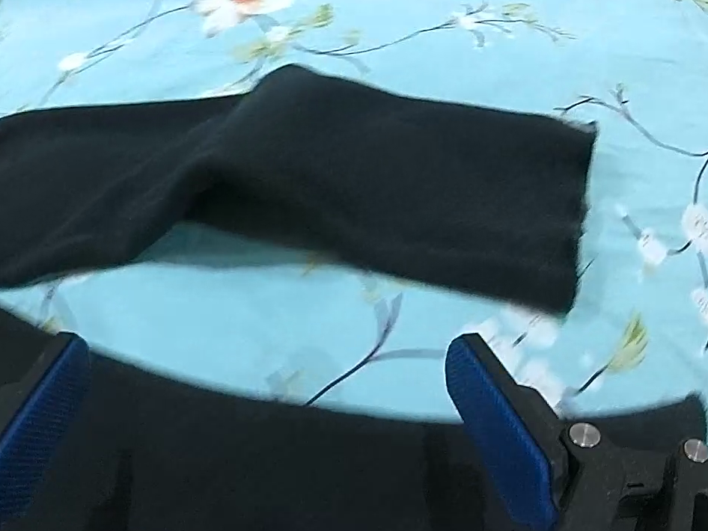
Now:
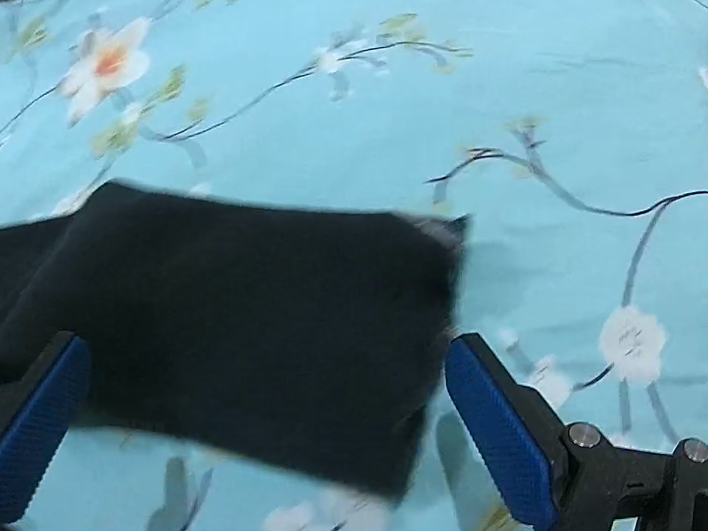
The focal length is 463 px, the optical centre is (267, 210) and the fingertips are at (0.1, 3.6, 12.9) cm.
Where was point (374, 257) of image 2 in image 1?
[533, 142]
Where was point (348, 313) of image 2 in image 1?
[516, 175]
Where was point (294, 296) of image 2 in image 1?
[471, 161]
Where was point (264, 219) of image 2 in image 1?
[441, 109]
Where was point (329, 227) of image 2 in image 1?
[496, 120]
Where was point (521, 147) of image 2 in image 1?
[615, 101]
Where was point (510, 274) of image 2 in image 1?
[616, 174]
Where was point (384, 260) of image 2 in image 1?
[541, 145]
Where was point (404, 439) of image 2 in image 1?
[567, 265]
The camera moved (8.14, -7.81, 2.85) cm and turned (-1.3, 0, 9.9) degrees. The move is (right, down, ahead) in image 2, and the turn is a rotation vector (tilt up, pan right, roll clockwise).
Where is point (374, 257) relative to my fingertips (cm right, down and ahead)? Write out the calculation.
In image 1: (533, 142)
Lens distortion: too large to triangulate
Estimated depth ≈ 16.6 cm
Right of the camera = (x - centre x) · depth / focal length = (374 - 267) · 16.6 / 463 = 3.8 cm
Down from the camera = (y - centre y) · depth / focal length = (257 - 210) · 16.6 / 463 = 1.7 cm
From the fingertips = (right, down, depth) - fingertips = (3.8, 1.7, 16.6) - (0.1, 3.6, 12.9) = (3.7, -1.9, 3.7) cm
Between the fingers? no
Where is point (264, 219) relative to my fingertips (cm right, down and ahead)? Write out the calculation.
In image 1: (441, 109)
Lens distortion: too large to triangulate
Estimated depth ≈ 19.6 cm
Right of the camera = (x - centre x) · depth / focal length = (264 - 267) · 19.6 / 463 = -0.1 cm
Down from the camera = (y - centre y) · depth / focal length = (219 - 210) · 19.6 / 463 = 0.4 cm
From the fingertips = (right, down, depth) - fingertips = (-0.1, 0.4, 19.6) - (0.1, 3.6, 12.9) = (-0.2, -3.2, 6.7) cm
Between the fingers? no
